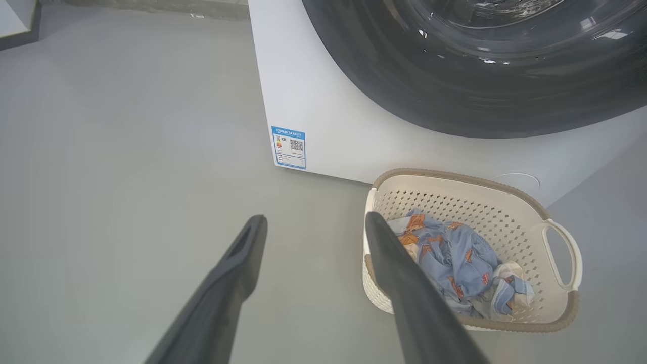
The basket located at column 479, row 202 is the target; the vertical direction the blue sticker needs to travel in the image is down.
In the image, the basket located at column 479, row 202 is, relative to the blue sticker, on the right.
